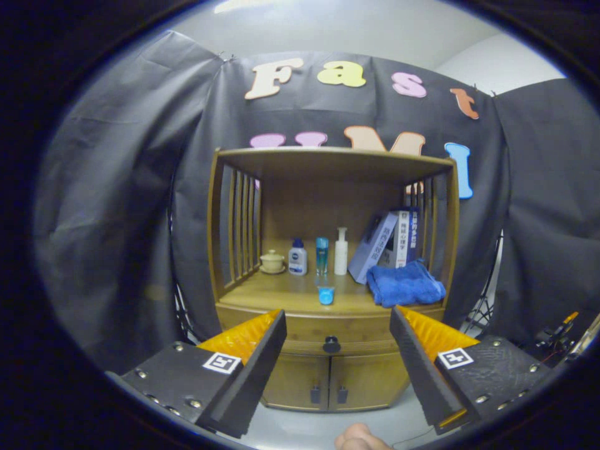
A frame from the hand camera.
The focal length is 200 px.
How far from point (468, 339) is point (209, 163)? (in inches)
36.9in
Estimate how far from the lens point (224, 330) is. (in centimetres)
41.5cm
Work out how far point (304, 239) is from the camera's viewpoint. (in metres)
0.765m
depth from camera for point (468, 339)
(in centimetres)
6.5cm
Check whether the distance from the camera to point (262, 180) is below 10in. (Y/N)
N
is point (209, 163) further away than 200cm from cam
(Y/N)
N
